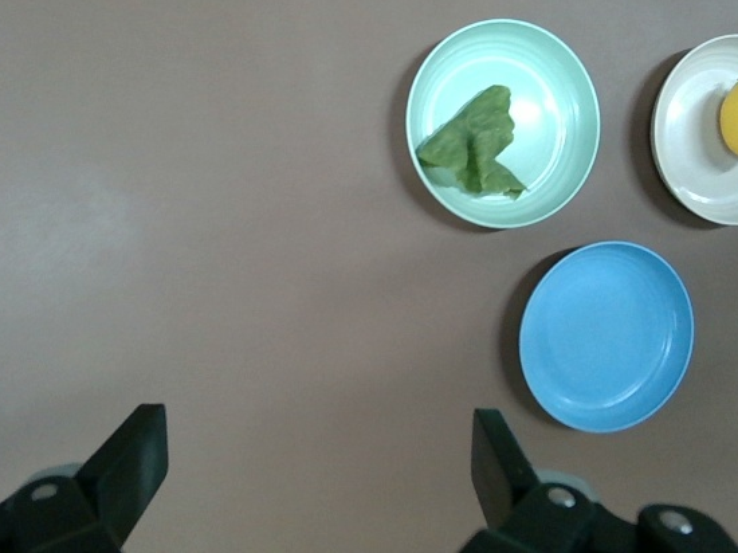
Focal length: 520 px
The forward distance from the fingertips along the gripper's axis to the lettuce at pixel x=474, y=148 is 0.35 m.
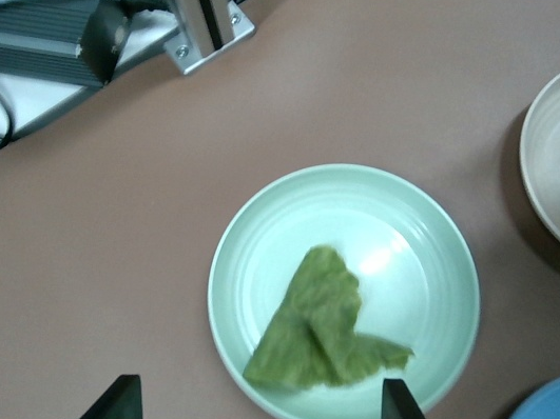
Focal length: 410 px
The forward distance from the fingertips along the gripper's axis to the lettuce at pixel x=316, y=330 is 0.13 m.
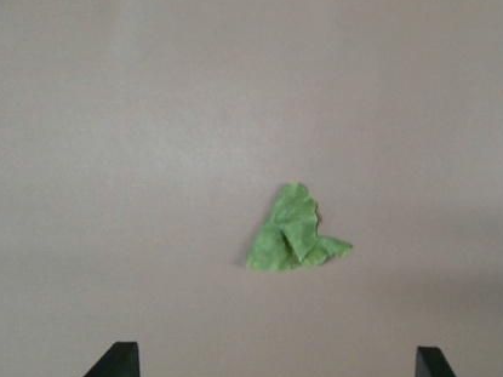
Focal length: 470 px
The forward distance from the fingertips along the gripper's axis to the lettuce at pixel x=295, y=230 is 0.39 m.
